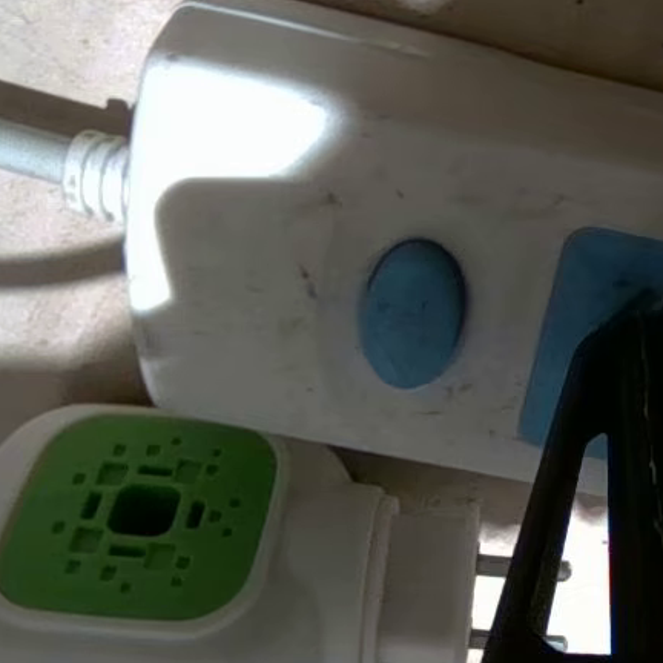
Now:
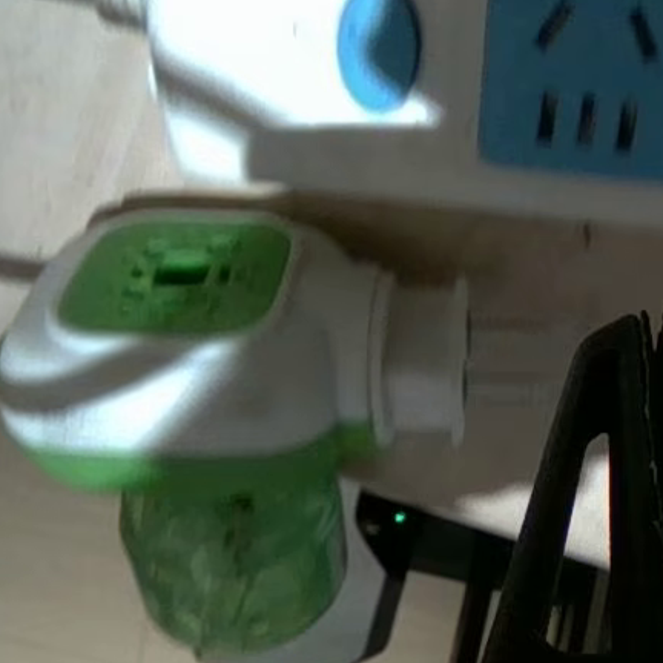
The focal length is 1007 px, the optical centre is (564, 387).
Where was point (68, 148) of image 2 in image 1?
[20, 304]
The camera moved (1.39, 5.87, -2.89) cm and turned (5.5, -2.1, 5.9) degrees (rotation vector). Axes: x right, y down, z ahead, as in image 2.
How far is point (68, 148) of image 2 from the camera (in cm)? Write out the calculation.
Same point in image 1: (20, 304)
Lens distortion: small
Corrected for the turn = (20, 304) rotated by (-5.5, 2.1, -5.9) degrees = (66, 455)
Shift in y = 455 - 148 = 307 px
Pixels from centre = 455 - 387 = 68 px
Depth = (focal length * move down - pixels from centre * move ahead) / shift = (1007 * 5.87 - 68 * (-2.89)) / 307 = (5911.09 - (-196.52)) / 307 = 6107.61 / 307 = 19.9 cm
